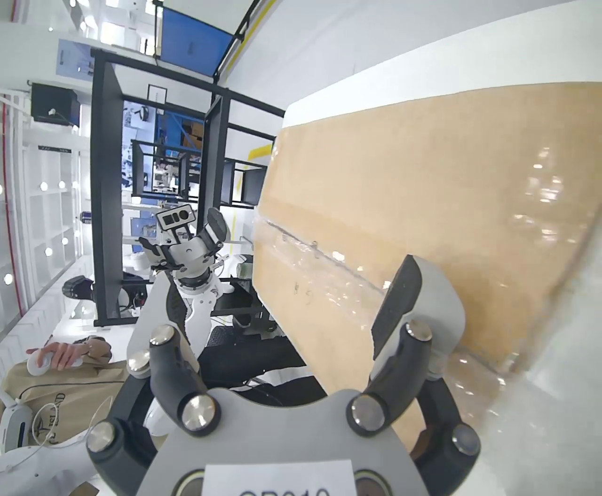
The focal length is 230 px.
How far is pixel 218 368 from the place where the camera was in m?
0.827

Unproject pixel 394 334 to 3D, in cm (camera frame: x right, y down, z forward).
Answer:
(3.3, 2.8, 7.6)

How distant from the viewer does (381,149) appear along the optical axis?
0.145 metres

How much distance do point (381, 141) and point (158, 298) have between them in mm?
155

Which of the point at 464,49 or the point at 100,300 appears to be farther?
the point at 100,300

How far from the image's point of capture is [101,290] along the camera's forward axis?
2.225ft

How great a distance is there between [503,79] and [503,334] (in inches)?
11.38

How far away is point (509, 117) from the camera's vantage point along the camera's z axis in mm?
99

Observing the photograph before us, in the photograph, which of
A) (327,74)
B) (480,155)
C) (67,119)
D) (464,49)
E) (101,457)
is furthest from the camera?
(67,119)

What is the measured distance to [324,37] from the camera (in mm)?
1451

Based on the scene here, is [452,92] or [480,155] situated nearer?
[480,155]

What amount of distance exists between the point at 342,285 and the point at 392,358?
0.105 metres

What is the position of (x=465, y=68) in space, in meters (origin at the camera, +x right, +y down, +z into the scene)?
(0.207, -0.222, 0.251)

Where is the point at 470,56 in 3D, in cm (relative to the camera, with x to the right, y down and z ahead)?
(21.1, -23.4, 24.5)

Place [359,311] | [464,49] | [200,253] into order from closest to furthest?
[359,311]
[464,49]
[200,253]

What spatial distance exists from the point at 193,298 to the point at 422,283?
45.4 centimetres

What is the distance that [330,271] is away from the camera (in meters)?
0.187

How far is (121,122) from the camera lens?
0.791 meters

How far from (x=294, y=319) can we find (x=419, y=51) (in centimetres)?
41.1

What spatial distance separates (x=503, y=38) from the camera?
212 mm

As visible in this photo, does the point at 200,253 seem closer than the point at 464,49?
No

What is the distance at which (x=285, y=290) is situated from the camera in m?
0.279

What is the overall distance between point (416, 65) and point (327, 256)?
0.335 m
